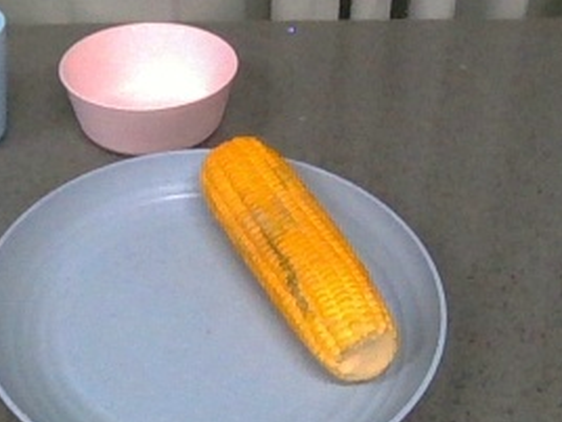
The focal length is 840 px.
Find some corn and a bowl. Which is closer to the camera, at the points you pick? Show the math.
Corn: at (284, 234), depth ≈ 40.6 cm
Bowl: at (149, 82), depth ≈ 60.8 cm
Comparison: 40.6 < 60.8
Closer to the camera: corn
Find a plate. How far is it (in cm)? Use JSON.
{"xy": [131, 339], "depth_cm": 41.1}
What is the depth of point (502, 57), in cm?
66.9
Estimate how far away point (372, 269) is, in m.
0.431
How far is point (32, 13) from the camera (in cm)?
75.7
